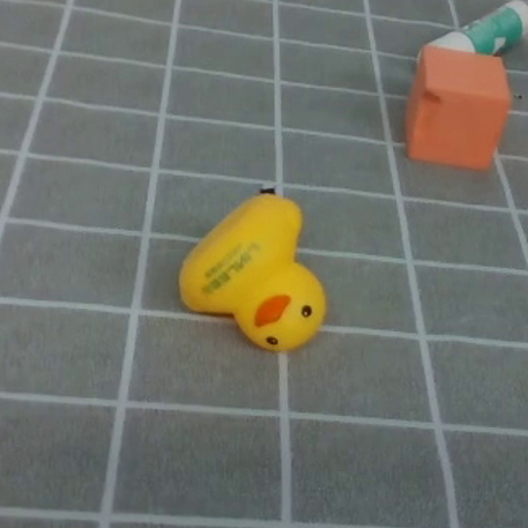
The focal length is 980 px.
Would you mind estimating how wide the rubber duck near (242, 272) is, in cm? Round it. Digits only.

5

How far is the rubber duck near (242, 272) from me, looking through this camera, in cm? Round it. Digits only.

32

